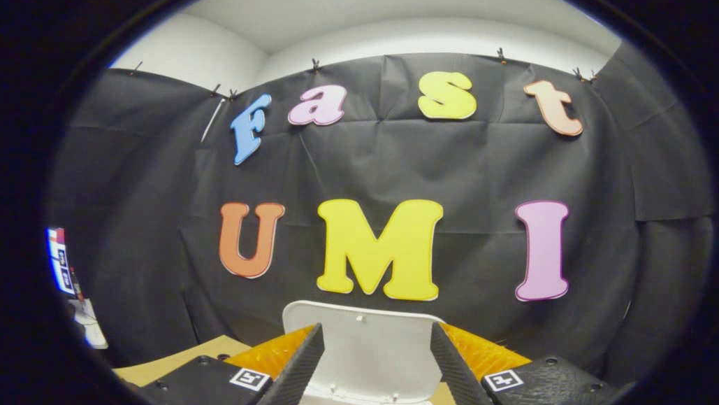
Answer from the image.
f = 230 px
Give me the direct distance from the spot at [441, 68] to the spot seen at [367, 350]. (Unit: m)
0.942
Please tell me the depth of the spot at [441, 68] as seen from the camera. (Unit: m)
0.656
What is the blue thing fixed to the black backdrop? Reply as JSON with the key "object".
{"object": "letter F"}
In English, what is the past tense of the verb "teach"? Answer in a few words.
Taught
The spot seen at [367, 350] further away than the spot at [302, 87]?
No.
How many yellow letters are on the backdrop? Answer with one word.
Two
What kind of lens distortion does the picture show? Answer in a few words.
Wide fisheye with dark corners
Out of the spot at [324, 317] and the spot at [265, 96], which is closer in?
spot at [324, 317]
